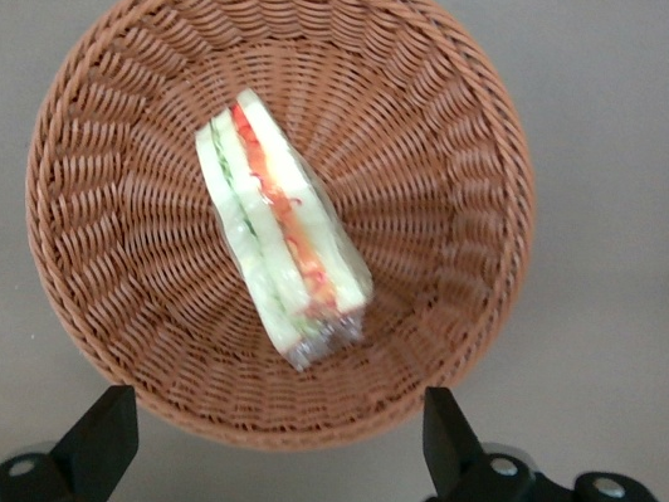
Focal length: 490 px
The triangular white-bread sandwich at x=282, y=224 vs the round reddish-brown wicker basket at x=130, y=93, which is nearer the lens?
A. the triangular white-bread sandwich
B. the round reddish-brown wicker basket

A.

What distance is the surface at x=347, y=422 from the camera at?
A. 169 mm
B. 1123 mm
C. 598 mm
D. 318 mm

D.

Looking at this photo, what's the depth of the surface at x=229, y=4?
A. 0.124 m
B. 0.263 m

B.

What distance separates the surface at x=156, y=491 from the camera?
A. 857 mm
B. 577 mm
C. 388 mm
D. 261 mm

C.

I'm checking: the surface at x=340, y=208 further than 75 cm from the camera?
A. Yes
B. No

B.

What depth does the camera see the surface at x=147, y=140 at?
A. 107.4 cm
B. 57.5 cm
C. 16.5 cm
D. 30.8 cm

D.

